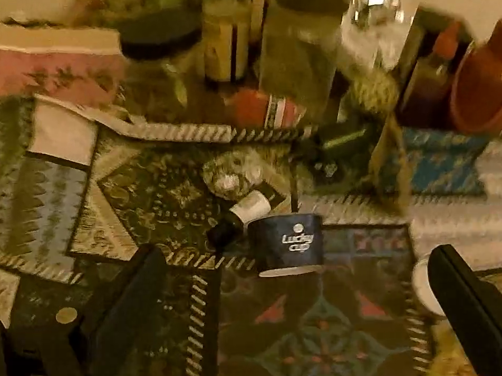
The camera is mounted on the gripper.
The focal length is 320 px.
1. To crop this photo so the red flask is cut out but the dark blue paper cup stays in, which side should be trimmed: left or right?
right
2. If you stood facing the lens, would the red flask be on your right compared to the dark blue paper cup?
no
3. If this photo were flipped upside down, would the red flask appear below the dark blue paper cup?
yes
